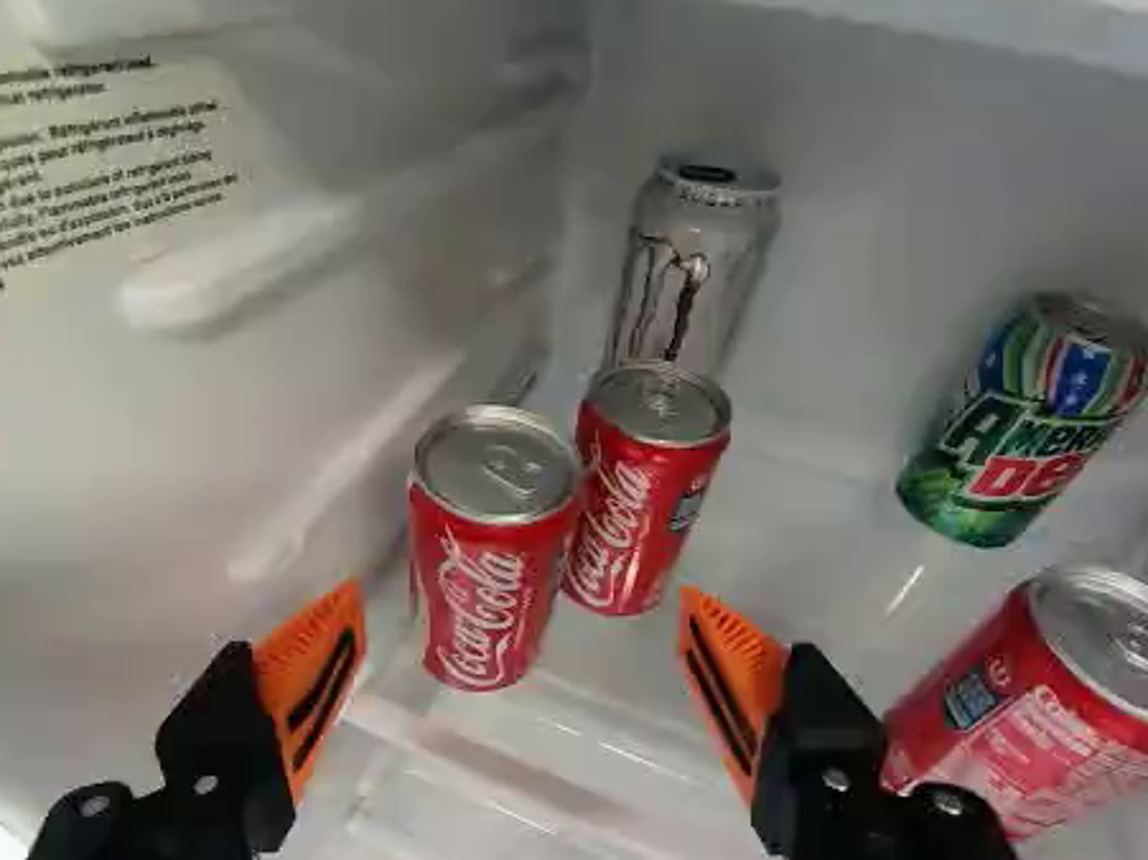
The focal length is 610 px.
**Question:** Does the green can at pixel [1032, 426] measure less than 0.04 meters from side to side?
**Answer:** No

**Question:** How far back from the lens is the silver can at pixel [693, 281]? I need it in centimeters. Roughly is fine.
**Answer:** Estimated at 27 centimeters.

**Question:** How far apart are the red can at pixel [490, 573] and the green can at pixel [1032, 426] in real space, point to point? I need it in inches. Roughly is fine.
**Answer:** About 10 inches.

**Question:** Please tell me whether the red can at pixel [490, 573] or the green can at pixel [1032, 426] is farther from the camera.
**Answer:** The green can sits farther back.

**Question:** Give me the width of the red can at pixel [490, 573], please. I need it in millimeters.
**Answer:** roughly 51 millimeters

